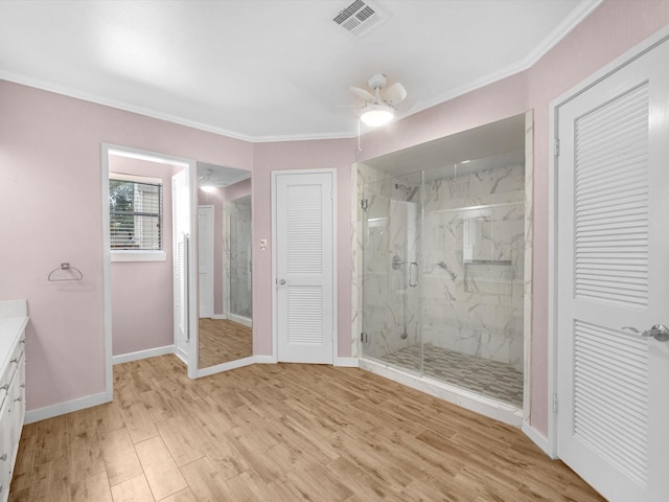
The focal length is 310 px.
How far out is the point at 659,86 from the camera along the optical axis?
1.32 metres

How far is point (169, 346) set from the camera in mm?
3877

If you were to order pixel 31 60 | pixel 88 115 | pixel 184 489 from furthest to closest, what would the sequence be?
pixel 88 115
pixel 31 60
pixel 184 489

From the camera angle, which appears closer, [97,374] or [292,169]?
[97,374]

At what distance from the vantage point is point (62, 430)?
7.34ft

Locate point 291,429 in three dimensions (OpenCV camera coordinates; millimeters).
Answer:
(-319, 1309, 2256)

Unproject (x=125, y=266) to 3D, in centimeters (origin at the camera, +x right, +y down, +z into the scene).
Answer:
(-244, 18, 360)

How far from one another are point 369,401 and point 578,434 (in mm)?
1457

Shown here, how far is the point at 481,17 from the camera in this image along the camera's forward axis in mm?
1757

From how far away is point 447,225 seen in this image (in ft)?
12.2

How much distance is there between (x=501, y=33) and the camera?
6.18 ft

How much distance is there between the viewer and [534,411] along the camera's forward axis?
2102 mm

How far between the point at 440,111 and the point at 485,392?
8.05 feet

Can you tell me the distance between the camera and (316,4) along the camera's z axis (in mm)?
1651

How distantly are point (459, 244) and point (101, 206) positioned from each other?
366cm

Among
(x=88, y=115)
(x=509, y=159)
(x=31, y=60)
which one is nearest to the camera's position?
(x=31, y=60)

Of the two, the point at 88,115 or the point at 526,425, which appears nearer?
the point at 526,425

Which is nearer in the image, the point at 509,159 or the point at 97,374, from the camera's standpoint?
the point at 97,374

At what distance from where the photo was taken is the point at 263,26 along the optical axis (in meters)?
1.82

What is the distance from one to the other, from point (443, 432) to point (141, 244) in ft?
12.2

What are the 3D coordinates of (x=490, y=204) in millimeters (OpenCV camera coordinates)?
(1741, -518, 3422)

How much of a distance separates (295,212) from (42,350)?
2479mm

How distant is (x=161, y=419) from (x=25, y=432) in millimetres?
887
